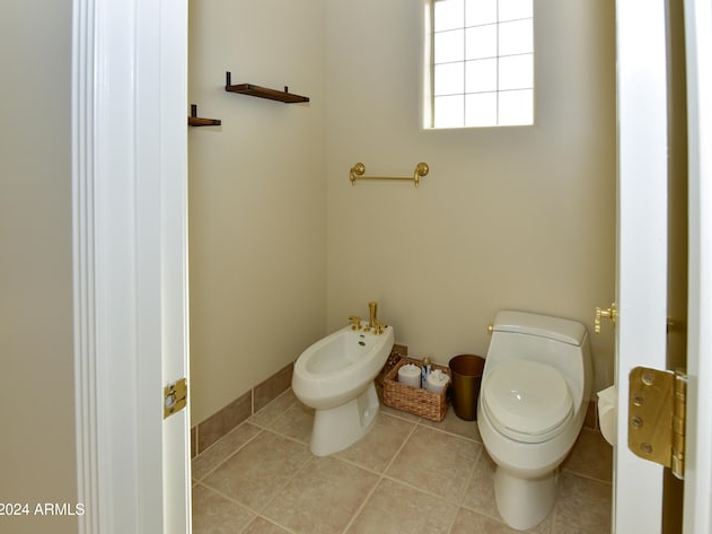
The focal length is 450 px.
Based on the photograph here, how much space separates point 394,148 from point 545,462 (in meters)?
1.77

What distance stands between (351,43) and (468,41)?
69 cm

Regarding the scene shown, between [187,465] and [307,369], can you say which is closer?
[187,465]

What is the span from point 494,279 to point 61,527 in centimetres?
210

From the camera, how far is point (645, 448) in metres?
0.48

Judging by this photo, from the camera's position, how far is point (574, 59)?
2.10 meters

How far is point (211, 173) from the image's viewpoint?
204cm

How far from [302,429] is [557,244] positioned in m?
1.61

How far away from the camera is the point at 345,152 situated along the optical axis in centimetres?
276

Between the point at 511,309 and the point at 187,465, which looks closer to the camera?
the point at 187,465

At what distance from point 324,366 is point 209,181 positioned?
1075 millimetres

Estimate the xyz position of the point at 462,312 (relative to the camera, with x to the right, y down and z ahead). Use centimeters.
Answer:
(60, 26, 253)

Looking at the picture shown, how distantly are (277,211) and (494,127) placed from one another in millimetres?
1243

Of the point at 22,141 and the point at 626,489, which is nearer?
the point at 626,489

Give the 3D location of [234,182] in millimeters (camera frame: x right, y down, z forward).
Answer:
(-593, -412, 2173)

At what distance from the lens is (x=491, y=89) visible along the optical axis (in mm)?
2425

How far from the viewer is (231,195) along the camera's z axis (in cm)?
217

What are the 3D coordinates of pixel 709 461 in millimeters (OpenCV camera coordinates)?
(330, 181, 417)

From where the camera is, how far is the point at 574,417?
5.73ft

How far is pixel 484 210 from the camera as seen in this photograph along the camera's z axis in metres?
2.40

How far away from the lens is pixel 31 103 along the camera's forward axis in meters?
0.77

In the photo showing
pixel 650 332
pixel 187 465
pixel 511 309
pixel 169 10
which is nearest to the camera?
pixel 650 332

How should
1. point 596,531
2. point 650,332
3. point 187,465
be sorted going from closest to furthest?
point 650,332
point 187,465
point 596,531
